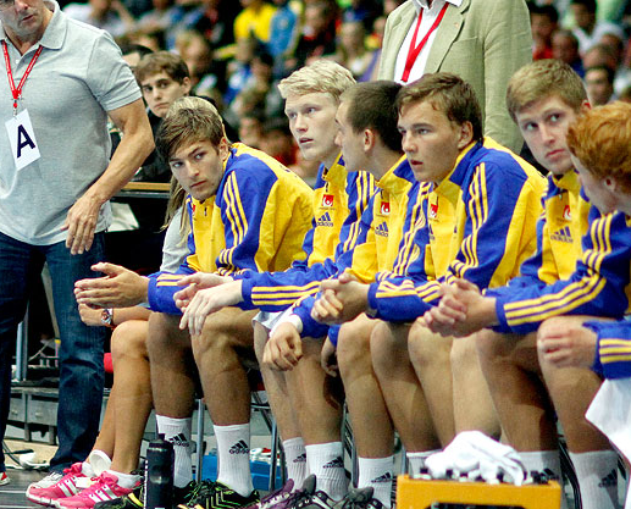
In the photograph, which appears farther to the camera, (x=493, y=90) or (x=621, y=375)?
(x=493, y=90)

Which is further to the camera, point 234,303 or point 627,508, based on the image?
point 234,303

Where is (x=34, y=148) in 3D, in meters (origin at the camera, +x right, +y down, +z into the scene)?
(-1.02, -0.39, 10.12)

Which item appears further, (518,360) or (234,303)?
(234,303)

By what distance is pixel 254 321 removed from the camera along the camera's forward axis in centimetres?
867

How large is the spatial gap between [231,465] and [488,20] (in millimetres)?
1703

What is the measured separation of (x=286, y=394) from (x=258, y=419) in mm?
5513

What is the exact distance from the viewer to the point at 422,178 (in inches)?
305

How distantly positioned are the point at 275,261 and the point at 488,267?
6.84 feet

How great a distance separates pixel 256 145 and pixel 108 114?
7.89 m

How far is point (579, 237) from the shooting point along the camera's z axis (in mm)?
7180

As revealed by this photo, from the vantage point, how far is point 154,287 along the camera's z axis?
9001 millimetres

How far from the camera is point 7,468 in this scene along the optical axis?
1204cm

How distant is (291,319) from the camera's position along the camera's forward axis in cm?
816

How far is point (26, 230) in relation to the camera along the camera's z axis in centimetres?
1016

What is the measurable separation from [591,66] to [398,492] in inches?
405

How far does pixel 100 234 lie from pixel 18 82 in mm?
633

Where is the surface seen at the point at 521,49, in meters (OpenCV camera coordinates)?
(0.69, -0.68, 9.24)

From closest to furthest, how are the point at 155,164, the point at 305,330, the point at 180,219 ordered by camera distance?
the point at 305,330
the point at 180,219
the point at 155,164

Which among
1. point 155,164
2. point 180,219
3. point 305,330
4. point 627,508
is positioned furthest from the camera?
point 155,164

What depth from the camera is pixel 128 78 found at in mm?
10292

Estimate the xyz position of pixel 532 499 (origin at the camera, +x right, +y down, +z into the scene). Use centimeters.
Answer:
(48, 54, 615)

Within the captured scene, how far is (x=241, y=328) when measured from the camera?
8869 mm
